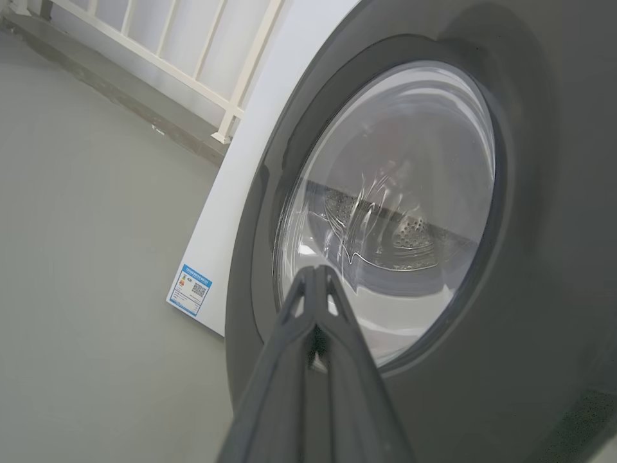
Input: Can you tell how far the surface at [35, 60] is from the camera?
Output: 4.6 ft.
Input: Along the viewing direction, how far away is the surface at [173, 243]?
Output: 3.0 ft.
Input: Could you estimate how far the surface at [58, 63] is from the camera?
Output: 4.7 ft.
